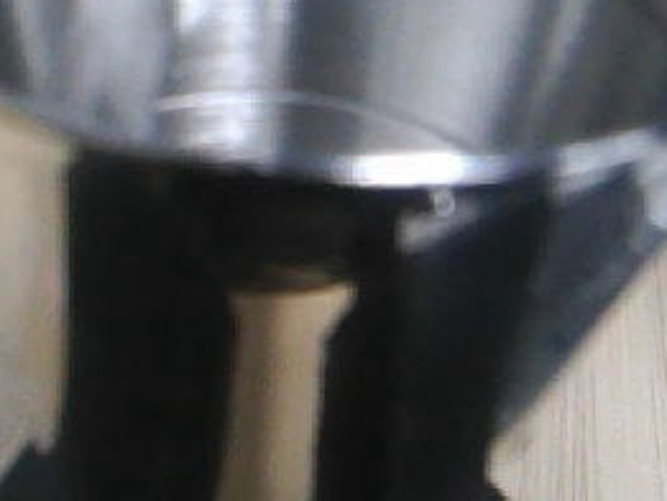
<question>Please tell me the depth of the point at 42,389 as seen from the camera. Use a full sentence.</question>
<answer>The point at 42,389 has a depth from the camera of 7.1 cm.</answer>
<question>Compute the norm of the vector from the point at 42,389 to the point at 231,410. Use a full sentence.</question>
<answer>The segment joining the point at 42,389 and the point at 231,410 has a length of 1.3 cm.</answer>
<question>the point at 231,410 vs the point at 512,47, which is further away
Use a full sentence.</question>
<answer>Of the point at 231,410 and the point at 512,47, the one sitting further away is the point at 512,47.</answer>
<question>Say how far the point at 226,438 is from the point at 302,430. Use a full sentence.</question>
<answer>The segment joining the point at 226,438 and the point at 302,430 has a length of 0.4 cm.</answer>
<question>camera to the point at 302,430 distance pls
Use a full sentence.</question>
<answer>Relative to the camera, the point at 302,430 sits at a depth of 6.5 cm.</answer>
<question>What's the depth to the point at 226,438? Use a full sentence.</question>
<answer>Measured from the camera, the point at 226,438 is 6.5 cm away.</answer>
